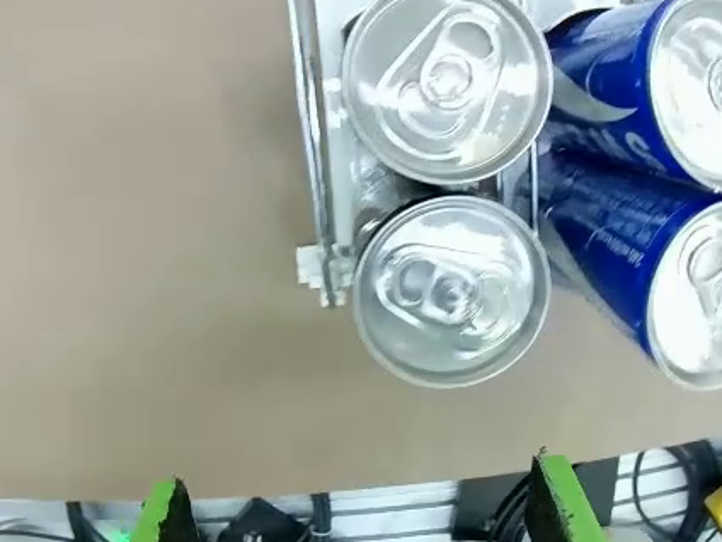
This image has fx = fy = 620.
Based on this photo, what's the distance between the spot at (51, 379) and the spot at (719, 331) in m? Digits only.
0.307
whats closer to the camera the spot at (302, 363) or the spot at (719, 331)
spot at (719, 331)
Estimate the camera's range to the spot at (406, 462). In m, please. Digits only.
0.318
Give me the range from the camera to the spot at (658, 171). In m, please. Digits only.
0.159
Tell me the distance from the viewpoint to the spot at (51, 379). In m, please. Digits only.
0.299
